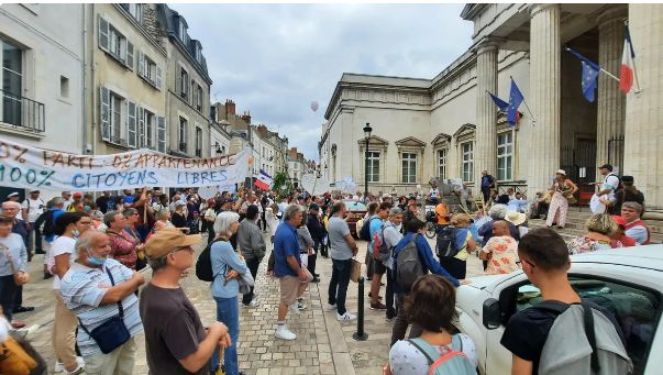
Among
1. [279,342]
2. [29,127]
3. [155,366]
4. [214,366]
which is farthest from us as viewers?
[29,127]

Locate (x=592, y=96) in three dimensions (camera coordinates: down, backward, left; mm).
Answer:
(-2490, -9523, -7110)

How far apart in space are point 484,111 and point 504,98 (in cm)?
403

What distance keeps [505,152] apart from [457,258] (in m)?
16.8

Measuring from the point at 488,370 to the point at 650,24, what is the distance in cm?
1018

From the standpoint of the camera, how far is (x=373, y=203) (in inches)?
258

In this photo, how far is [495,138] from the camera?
54.4ft

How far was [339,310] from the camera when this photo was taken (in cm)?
553

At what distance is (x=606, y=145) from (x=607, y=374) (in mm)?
15459

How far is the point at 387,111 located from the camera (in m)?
29.0

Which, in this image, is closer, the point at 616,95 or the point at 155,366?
the point at 155,366

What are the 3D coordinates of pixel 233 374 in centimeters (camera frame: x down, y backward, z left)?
(187, -350, 98)

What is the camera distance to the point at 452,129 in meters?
25.6

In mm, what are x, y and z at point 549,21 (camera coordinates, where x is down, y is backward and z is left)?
(-5716, -12016, -7495)

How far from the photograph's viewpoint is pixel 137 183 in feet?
17.6

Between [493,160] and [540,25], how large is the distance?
6.13 m

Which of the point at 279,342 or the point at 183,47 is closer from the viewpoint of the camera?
the point at 279,342

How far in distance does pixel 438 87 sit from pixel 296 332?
2653cm

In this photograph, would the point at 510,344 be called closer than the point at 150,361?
Yes

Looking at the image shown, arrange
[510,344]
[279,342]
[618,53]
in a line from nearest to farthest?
[510,344] → [279,342] → [618,53]

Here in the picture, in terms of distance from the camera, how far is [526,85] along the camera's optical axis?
17.6 meters

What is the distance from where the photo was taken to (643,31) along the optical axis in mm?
8547

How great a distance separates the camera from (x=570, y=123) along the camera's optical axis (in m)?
16.5
